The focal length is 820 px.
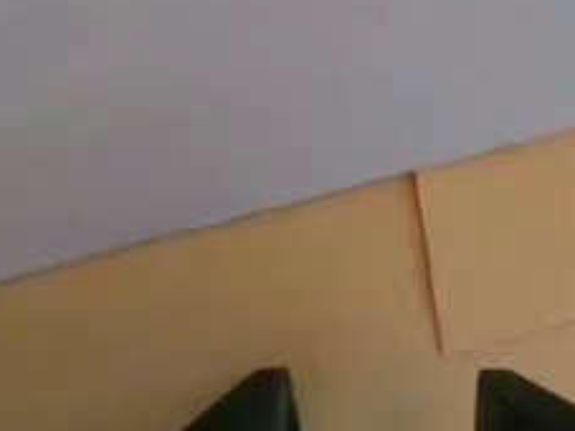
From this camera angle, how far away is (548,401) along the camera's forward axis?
9.2cm

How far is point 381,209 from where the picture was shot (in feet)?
0.38

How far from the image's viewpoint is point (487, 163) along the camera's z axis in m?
0.12

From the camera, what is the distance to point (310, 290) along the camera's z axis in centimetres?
11.3

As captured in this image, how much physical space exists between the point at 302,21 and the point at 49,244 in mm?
43

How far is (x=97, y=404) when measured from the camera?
4.06 inches

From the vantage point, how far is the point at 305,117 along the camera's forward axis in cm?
11.0

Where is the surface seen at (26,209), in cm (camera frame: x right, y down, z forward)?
(-3.1, -0.1, 9.9)

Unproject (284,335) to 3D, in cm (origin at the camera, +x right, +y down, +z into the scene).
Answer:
(0.0, 1.6, 11.1)

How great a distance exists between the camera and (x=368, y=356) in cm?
11.5

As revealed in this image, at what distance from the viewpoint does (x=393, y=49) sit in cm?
11.4

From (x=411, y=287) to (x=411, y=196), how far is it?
0.01 metres

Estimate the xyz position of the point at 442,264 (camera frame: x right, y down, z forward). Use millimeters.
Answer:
(22, 7, 119)

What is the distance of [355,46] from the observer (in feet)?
0.37

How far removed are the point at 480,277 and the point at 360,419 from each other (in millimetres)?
27

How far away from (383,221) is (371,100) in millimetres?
17

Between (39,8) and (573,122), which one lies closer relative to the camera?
(39,8)
